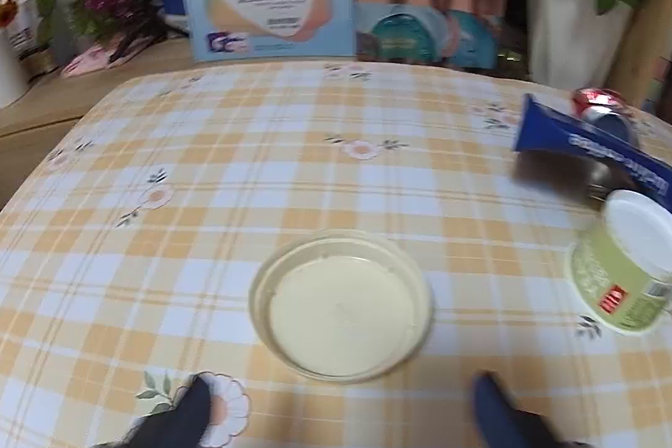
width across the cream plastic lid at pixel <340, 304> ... 96 millimeters.
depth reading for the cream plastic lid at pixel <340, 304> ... 206 millimeters.
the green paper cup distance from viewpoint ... 170 millimeters.
